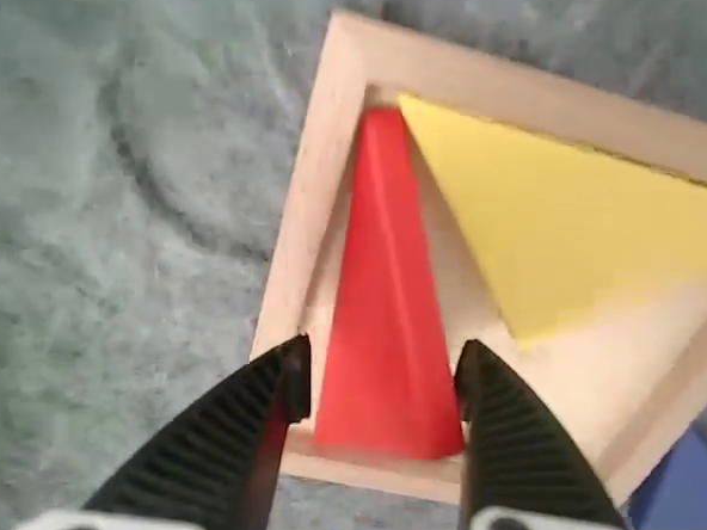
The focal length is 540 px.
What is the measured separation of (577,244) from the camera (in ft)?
0.393

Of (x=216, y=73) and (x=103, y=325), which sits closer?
(x=216, y=73)

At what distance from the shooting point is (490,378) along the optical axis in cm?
11.1

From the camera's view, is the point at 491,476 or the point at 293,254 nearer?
the point at 491,476

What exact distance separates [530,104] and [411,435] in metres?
0.067

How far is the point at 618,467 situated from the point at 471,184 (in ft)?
0.350

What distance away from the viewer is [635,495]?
182mm

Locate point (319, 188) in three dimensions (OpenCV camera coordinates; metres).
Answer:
(-0.007, -0.016, 0.113)

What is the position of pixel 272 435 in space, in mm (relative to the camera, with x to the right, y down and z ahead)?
(-15, 32, 101)

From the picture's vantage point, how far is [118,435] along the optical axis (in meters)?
0.166

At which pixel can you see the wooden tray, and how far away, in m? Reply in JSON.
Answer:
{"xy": [303, 221], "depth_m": 0.117}

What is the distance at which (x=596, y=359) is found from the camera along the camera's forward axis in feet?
0.485

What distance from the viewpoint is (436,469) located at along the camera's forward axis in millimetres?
164

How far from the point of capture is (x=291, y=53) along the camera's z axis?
10.8 cm

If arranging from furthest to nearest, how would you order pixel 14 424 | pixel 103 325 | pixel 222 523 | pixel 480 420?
pixel 14 424 > pixel 103 325 > pixel 480 420 > pixel 222 523

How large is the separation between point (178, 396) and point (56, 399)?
3.6cm

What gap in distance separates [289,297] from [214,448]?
44mm

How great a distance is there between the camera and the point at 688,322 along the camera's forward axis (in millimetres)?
141
